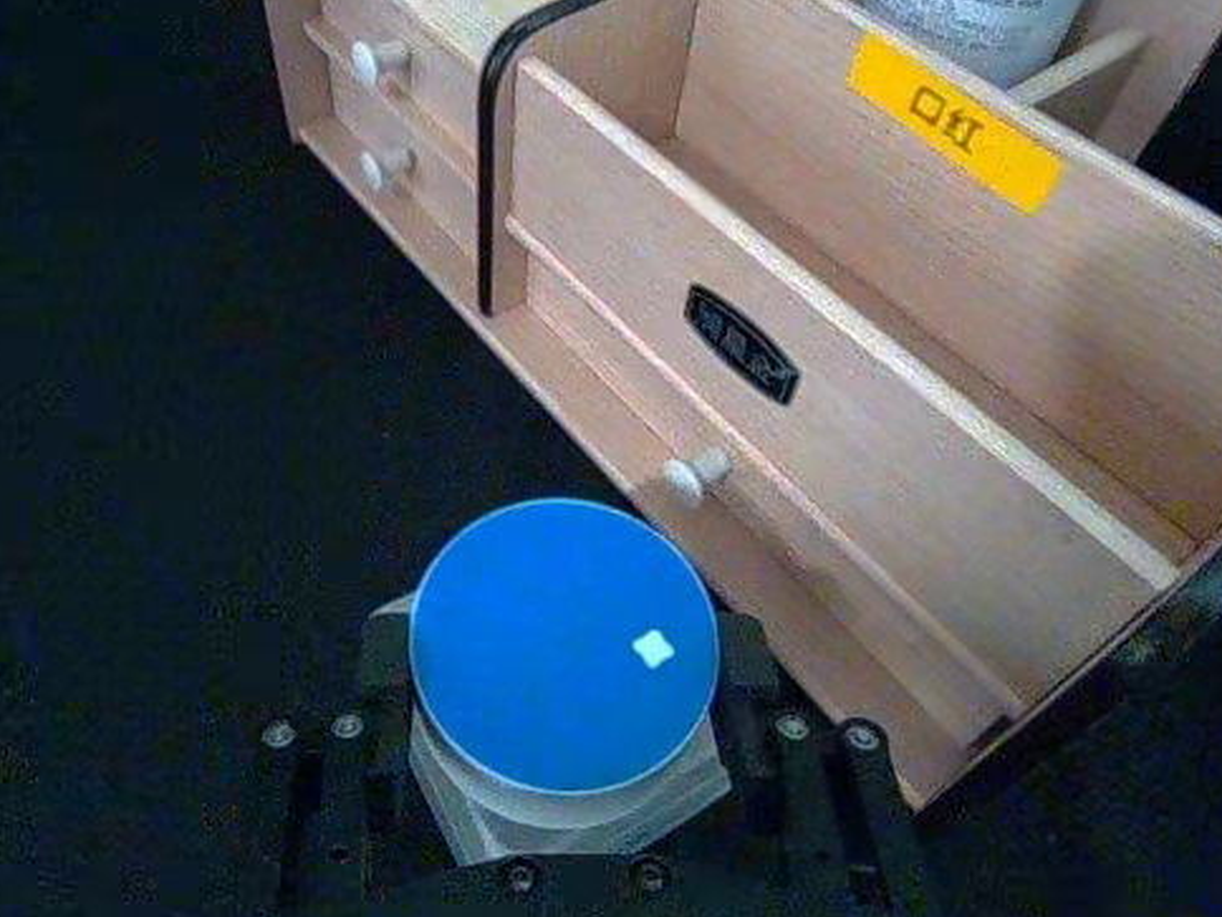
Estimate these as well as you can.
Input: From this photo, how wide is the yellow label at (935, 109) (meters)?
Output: Best guess: 0.013 m.
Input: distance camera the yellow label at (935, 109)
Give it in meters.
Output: Around 0.204 m.
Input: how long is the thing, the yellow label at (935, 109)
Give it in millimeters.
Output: I make the yellow label at (935, 109) about 49 mm.
